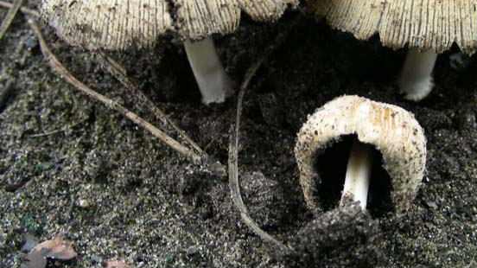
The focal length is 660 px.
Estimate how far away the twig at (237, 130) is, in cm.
17.3
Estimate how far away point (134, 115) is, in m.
0.183
